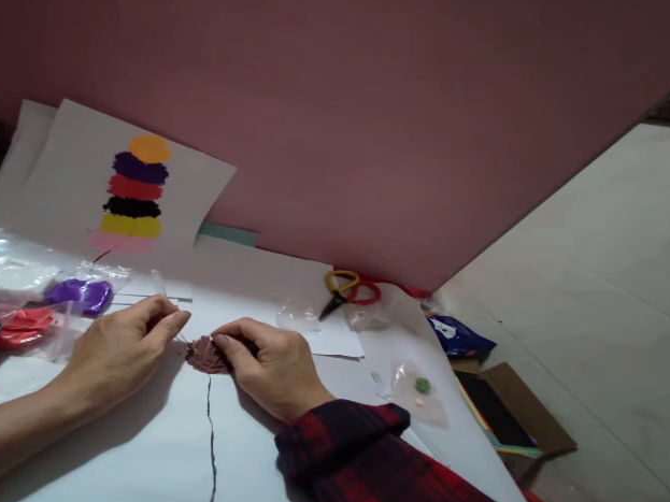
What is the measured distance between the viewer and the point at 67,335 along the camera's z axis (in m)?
0.246

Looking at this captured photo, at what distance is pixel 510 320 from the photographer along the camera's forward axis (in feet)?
5.151

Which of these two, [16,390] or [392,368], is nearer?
[16,390]

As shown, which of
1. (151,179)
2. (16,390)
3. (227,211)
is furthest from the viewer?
(227,211)

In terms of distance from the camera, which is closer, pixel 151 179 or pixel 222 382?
pixel 222 382

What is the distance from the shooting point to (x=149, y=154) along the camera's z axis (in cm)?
38.7

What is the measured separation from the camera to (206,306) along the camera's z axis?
0.363m

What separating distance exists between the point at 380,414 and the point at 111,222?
1.304 ft

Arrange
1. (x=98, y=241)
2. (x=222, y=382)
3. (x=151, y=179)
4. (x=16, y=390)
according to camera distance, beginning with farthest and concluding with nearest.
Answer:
(x=151, y=179)
(x=98, y=241)
(x=222, y=382)
(x=16, y=390)

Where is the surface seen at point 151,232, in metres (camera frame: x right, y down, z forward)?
(-0.248, -0.034, 0.418)

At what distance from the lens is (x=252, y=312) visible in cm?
38.1

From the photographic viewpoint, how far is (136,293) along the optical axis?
33.1 cm

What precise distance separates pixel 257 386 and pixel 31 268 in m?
0.260

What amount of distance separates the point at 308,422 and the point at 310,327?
16.3 centimetres

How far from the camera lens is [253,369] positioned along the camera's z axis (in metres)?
0.273

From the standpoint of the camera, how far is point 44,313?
0.814 ft

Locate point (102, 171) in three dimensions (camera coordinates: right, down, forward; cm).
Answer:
(-28.9, -13.4, 37.0)

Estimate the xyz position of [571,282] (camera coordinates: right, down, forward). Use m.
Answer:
(0.853, 0.151, 1.495)

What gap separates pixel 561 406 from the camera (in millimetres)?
1374

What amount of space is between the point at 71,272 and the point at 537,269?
163.8 cm

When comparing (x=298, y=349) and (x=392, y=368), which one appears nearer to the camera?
(x=298, y=349)

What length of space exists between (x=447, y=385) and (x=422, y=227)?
282 millimetres

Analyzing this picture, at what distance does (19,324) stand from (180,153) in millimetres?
306
